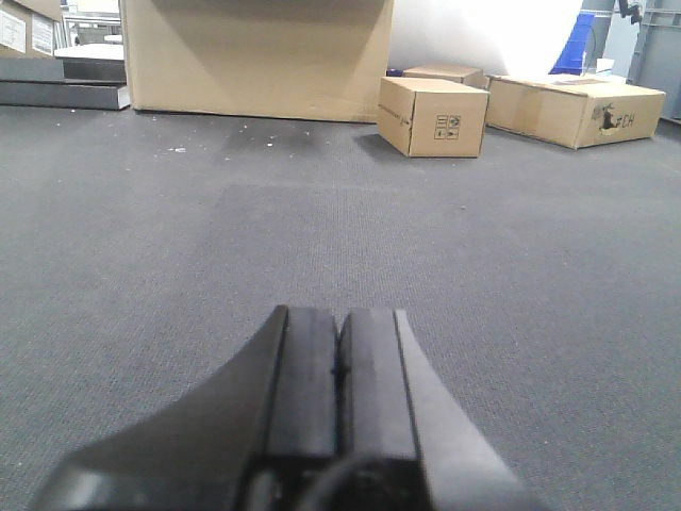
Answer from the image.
the camera and the point at (97, 363) more than 20 centimeters apart?
1) No
2) Yes
=> 2
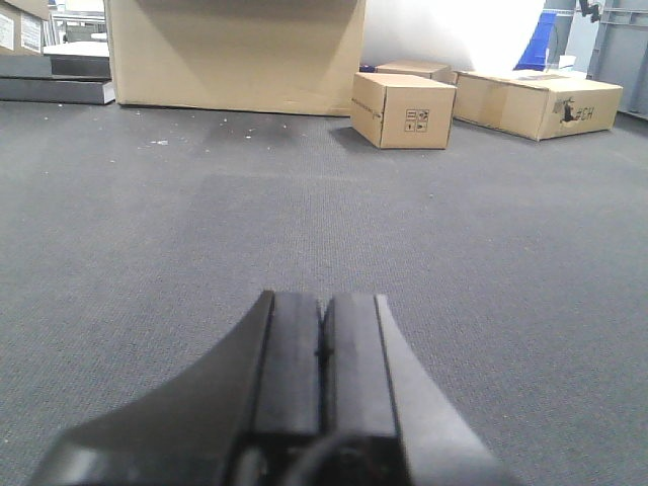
the camera and the point at (110, 116) more than 50 centimeters apart?
1) Yes
2) No
=> 1
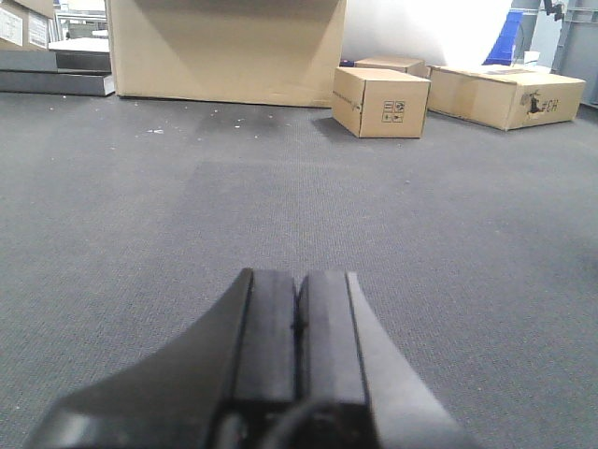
the camera and the point at (254, 155) more than 100 centimeters apart?
1) Yes
2) No
=> 2
